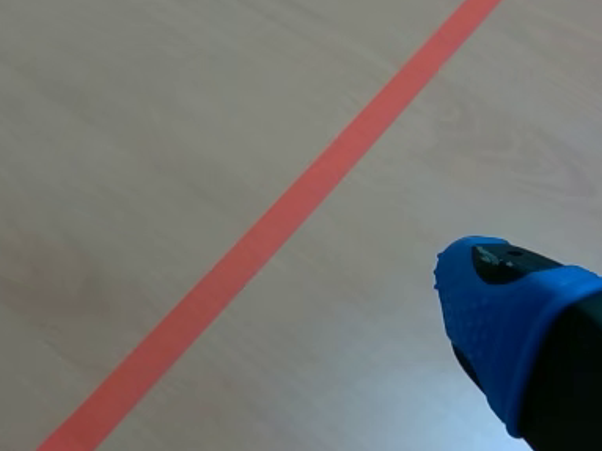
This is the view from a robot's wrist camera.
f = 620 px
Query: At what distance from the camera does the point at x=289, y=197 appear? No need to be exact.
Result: I'd estimate 36 cm.
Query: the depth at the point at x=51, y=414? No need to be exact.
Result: The camera is 28 cm from the point at x=51, y=414.
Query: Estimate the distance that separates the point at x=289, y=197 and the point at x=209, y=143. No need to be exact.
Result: It's about 6 cm.
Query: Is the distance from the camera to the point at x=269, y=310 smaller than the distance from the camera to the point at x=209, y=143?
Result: yes
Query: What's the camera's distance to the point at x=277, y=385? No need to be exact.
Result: I'd say 30 cm.
